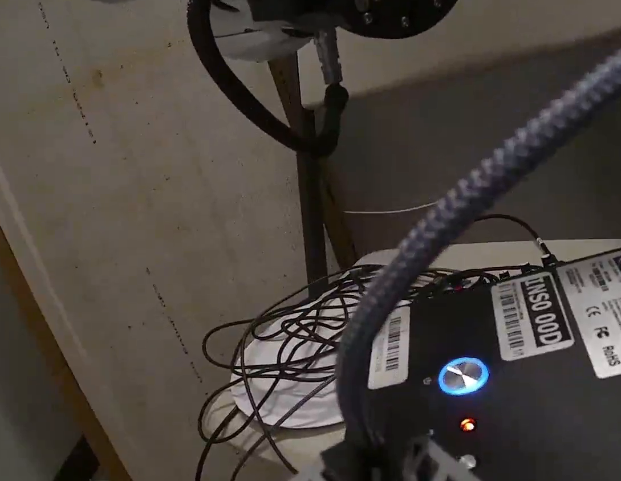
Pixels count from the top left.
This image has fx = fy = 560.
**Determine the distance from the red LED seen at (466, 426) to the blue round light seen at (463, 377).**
2.2 cm

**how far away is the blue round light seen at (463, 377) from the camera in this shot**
18.4 cm

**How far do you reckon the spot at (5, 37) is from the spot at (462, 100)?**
79.4 cm

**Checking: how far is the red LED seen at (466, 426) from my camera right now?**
16.5 cm

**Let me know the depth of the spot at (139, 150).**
94.8 cm

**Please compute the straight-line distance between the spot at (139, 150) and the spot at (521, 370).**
87.2 cm

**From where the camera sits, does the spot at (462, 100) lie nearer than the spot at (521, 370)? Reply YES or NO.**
NO

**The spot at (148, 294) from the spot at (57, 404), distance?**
56.3 cm

